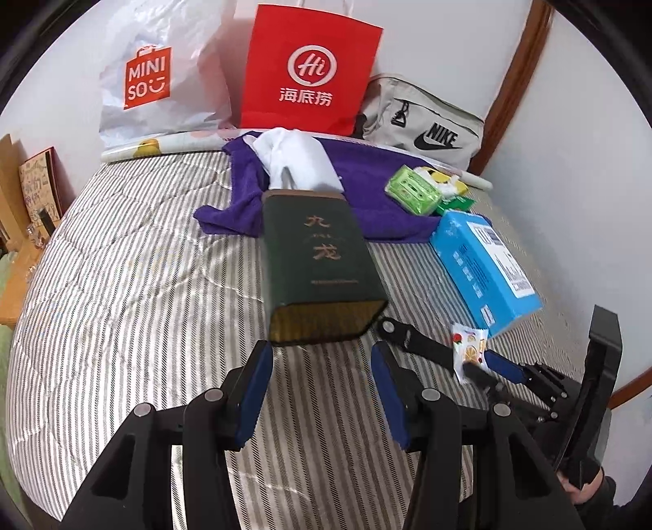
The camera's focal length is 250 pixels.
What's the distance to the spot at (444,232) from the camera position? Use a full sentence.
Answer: The distance between the lens and the spot at (444,232) is 28.4 cm.
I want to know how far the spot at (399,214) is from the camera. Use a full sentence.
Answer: Looking through the camera, the spot at (399,214) is about 27.1 cm away.
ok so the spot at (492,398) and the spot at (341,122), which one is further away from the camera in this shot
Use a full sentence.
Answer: Of the spot at (492,398) and the spot at (341,122), the one farther from the camera is the spot at (341,122).
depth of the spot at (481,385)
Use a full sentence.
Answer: From the lens, the spot at (481,385) is about 17.7 cm away.
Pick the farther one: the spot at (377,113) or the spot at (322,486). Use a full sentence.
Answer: Between the spot at (377,113) and the spot at (322,486), the one lying at greater depth is the spot at (377,113).
